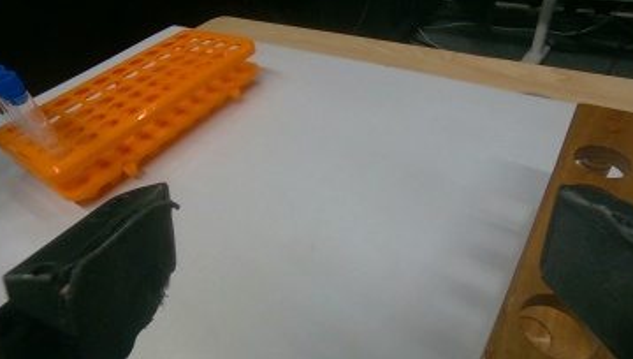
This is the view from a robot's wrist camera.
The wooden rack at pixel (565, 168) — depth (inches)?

6.7 in

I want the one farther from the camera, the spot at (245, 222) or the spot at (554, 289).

the spot at (245, 222)

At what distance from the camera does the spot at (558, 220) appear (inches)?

3.1 in

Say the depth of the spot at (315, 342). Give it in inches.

8.5 in

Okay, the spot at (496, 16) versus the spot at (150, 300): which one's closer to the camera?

the spot at (150, 300)

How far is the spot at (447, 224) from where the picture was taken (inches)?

10.3 in

